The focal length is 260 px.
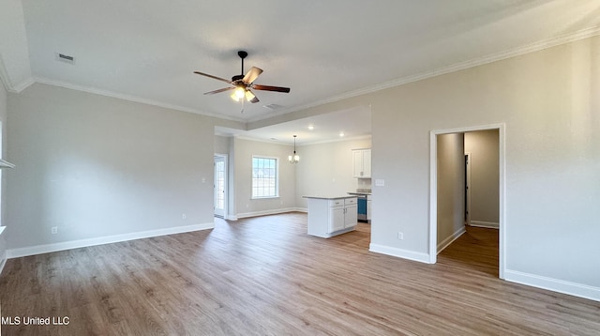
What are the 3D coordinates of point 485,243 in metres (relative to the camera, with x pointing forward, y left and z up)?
(5.28, -3.76, -1.53)

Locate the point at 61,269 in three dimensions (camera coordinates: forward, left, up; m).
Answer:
(3.67, 3.37, -1.44)

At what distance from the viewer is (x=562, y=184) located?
10.1 ft

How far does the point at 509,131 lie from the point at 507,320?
2293mm

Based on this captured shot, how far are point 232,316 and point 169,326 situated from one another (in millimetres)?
551

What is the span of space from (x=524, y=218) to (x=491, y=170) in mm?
4487

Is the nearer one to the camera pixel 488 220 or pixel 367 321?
pixel 367 321

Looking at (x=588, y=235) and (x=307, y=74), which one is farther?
(x=307, y=74)

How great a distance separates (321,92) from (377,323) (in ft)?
12.9

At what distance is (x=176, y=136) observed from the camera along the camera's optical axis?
6082mm

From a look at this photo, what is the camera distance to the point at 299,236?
588 centimetres

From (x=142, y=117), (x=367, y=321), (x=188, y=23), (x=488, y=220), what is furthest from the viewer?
(x=488, y=220)

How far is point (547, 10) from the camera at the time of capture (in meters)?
2.60

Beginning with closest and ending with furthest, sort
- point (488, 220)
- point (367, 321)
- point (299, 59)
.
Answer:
point (367, 321), point (299, 59), point (488, 220)

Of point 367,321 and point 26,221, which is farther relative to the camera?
point 26,221

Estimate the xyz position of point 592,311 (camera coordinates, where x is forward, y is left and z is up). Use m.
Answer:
(2.60, -2.92, -1.43)

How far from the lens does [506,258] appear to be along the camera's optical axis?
338cm

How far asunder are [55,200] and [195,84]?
3.19 m

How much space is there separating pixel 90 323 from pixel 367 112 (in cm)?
527

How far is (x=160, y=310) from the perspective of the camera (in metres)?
2.59

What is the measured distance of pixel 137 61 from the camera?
376 cm

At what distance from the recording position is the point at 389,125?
4.50 m

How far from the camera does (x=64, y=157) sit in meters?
4.69
